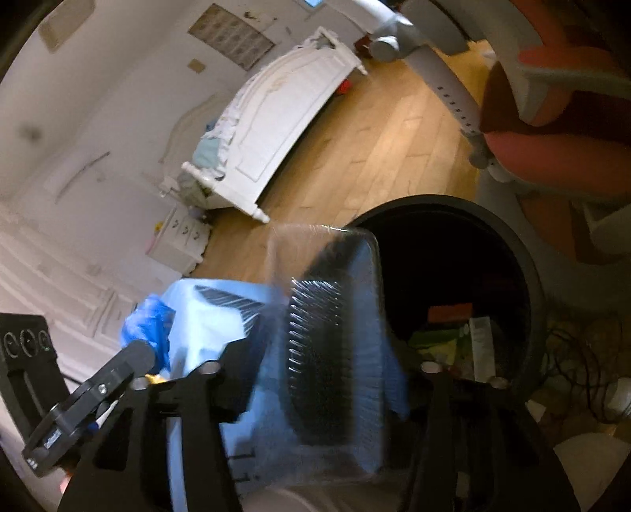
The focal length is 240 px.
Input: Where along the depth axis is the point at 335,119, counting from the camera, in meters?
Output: I'd say 1.732 meters.
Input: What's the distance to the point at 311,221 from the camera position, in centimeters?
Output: Approximately 125.8 centimeters.
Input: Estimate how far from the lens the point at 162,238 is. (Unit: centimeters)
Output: Roughly 222.5 centimeters.
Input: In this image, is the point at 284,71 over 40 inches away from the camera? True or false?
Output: true
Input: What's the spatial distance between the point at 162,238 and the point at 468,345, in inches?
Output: Close to 106.7 inches.
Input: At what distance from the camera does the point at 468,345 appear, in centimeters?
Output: 31.7 centimeters, roughly.
